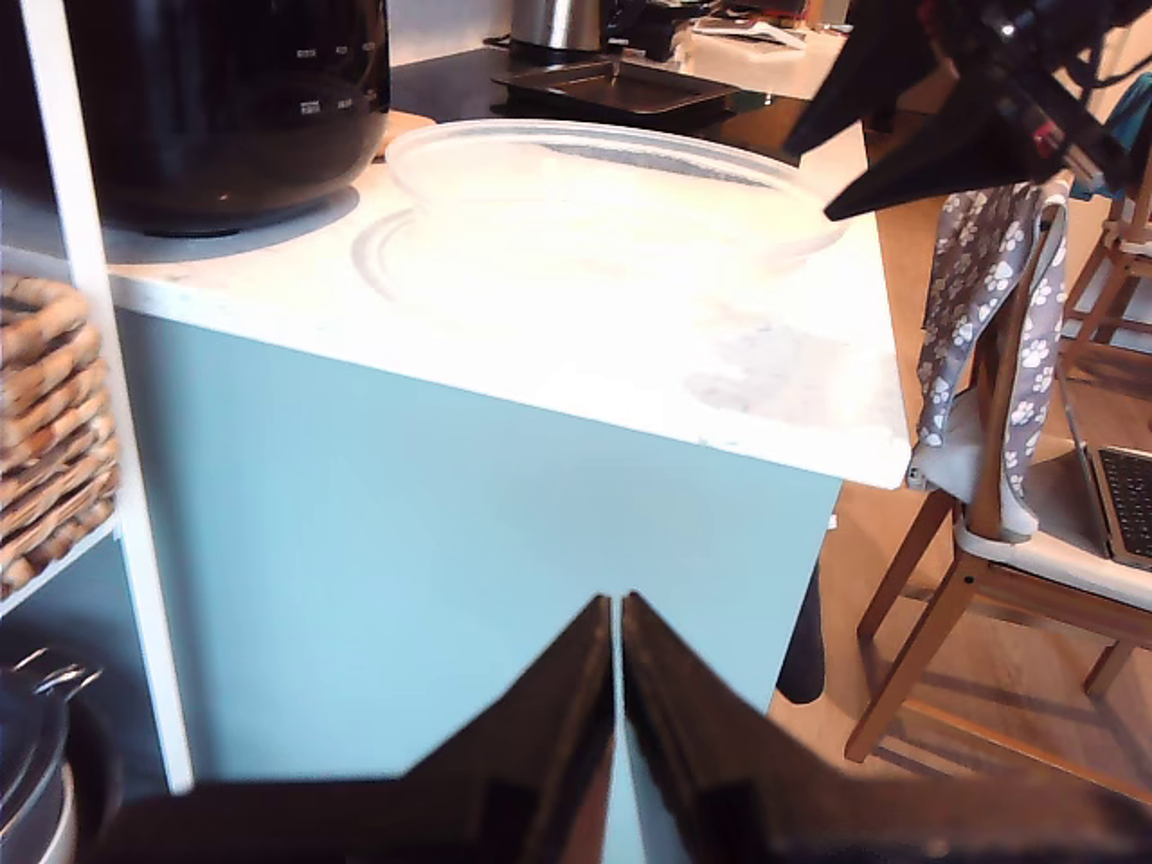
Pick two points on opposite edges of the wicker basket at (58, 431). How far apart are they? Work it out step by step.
True size ≈ 12.1 cm
Edges: (59, 283), (59, 557)
Size in pixels = 557 − 283 = 274 px
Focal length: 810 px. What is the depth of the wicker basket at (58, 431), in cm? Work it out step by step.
Distance = focal length × true size / size in pixels = 810 × 12.1 / 274 = 35.8 cm
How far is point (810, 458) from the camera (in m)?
0.38
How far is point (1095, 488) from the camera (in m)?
1.16
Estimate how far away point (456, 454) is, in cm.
43.9
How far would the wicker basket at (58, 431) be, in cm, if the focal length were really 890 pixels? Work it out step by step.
Distance = focal length × true size / size in pixels = 890 × 12.1 / 274 = 39.3 cm
